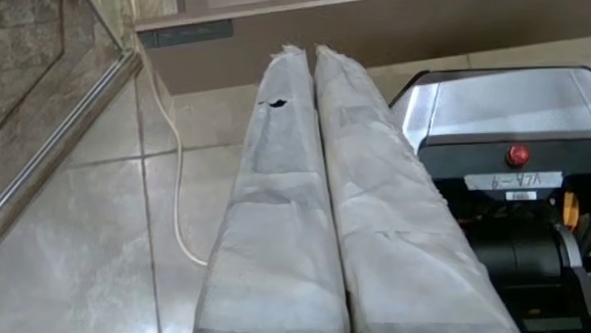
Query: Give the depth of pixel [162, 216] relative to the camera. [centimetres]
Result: The depth is 105.1 centimetres.
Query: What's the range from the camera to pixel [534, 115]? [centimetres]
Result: I'd estimate 85.9 centimetres.
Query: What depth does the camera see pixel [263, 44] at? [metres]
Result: The camera is 0.714 metres from pixel [263, 44].
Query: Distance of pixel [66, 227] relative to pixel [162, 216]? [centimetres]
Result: Best guess: 16.0 centimetres.
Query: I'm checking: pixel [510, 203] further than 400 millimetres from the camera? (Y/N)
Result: Y
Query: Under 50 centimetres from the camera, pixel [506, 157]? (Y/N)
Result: N
